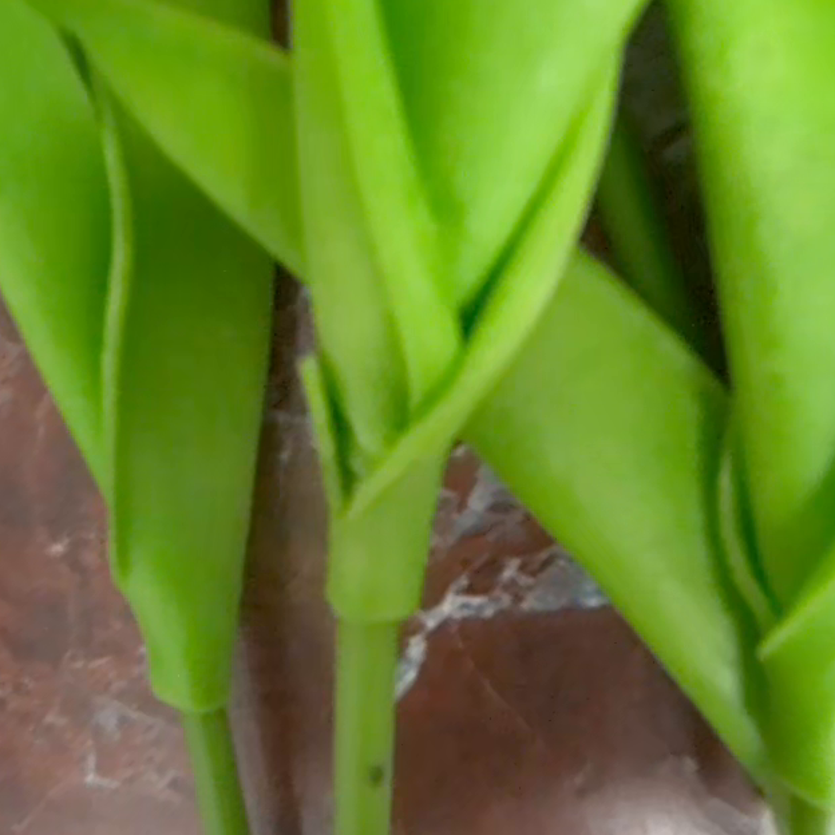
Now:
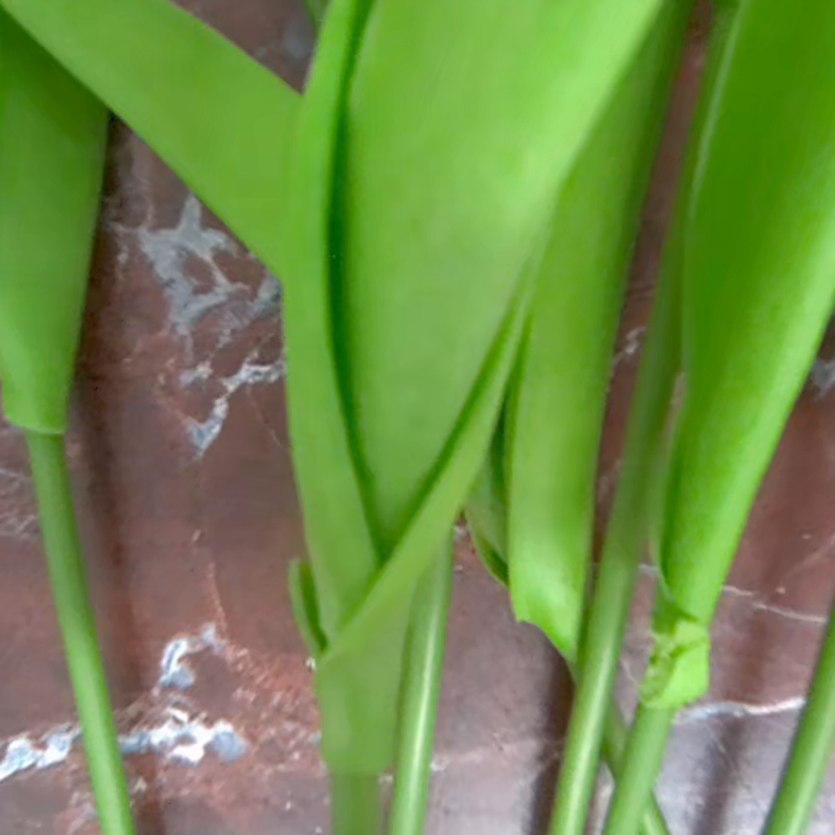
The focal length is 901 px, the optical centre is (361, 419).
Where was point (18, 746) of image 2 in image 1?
out of view
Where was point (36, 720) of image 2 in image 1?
out of view
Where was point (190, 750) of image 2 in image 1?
out of view
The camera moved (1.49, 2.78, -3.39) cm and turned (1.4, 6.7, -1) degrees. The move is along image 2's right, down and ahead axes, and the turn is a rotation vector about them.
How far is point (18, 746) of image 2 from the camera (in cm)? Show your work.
Same point in image 1: out of view, so can't triangulate
Depth ≈ 14.3 cm
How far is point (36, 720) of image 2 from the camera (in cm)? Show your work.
Same point in image 1: out of view, so can't triangulate
Depth ≈ 14.2 cm
